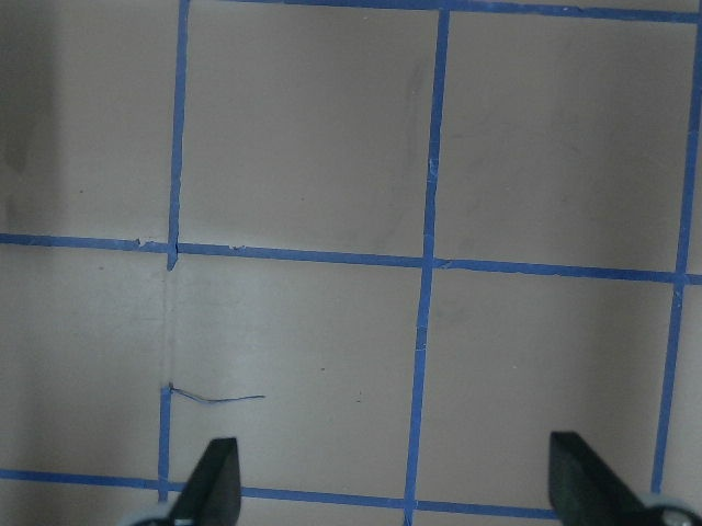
[INFO] range to point (159, 389): 50.1 centimeters
[INFO] lens-to-point (626, 277) distance: 48.2 centimeters
[INFO] foreground pick, point (441, 313) vs point (234, 476): point (234, 476)
[INFO] point (407, 71) depth (from camera): 47.4 centimeters
[INFO] viewer distance to point (378, 244): 48.6 centimeters
[INFO] point (97, 498) depth from viewpoint: 51.0 centimeters
[INFO] dist point (441, 313) to point (626, 277): 17.9 centimeters
[INFO] point (159, 389) to point (407, 71) straight line: 39.0 centimeters
